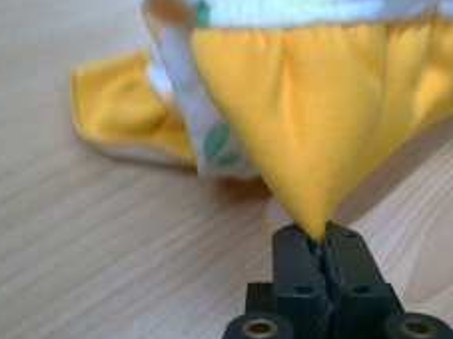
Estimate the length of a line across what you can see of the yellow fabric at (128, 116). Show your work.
Actual span ≈ 3.5 cm
Edges: (79, 131), (167, 106)
Apparent span = √((167 - 79)² + (131 - 106)²) = 91 px
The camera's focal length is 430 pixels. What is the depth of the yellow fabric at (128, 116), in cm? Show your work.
Distance = focal length · actual span / apparent span = 430 · 3.5 / 91 = 16.5 cm
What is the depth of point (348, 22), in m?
0.11
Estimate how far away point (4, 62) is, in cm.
18.5
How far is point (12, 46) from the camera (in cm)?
19.1
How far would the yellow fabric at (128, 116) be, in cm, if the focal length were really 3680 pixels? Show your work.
Distance = focal length · actual span / apparent span = 3680 · 3.5 / 91 = 141.5 cm
